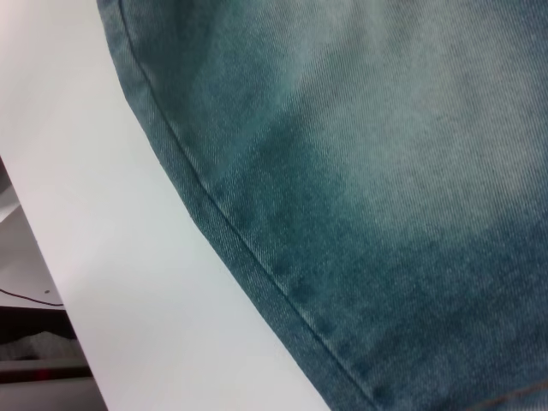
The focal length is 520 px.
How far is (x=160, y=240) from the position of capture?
30.1cm

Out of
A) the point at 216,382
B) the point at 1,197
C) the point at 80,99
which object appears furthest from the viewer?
the point at 1,197

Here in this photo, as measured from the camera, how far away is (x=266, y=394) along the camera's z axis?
0.822 feet

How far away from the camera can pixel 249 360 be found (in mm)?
258

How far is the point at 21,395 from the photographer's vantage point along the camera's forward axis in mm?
556

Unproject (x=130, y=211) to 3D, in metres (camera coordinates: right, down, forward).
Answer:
(-0.091, 0.003, 0.317)

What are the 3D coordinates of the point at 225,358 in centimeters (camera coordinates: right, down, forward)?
(-2.8, 7.7, 26.5)

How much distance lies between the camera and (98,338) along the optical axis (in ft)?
1.005

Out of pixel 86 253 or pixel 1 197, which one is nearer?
pixel 86 253

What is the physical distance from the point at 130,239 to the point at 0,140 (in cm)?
16.5

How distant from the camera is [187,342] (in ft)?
0.910

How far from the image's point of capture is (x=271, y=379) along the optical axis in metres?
0.251

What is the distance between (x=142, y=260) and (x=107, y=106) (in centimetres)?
11.6

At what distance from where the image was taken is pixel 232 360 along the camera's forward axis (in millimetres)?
262

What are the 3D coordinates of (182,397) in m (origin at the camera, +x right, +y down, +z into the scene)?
(-0.050, 0.099, 0.272)

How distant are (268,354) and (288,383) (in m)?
0.016

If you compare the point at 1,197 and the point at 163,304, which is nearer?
the point at 163,304

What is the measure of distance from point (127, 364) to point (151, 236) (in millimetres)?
73

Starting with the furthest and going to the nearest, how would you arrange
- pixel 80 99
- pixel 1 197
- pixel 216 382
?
pixel 1 197
pixel 80 99
pixel 216 382

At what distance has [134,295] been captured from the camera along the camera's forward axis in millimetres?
301

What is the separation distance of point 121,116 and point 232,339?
169mm

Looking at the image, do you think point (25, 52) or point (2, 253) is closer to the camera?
point (25, 52)
